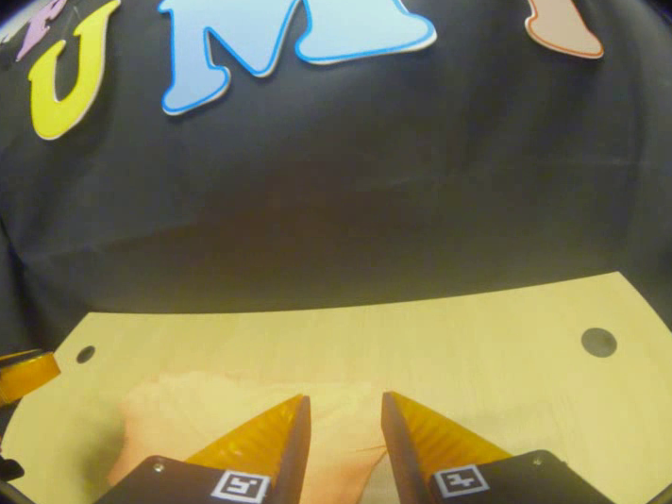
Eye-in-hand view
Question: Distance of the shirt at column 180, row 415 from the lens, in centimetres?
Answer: 28.1

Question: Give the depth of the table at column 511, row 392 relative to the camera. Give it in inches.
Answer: 9.9

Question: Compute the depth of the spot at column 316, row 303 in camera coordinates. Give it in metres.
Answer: 0.467

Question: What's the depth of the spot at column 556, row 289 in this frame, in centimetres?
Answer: 37.7

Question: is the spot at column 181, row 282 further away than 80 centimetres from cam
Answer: nope

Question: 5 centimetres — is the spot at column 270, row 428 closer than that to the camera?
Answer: nope

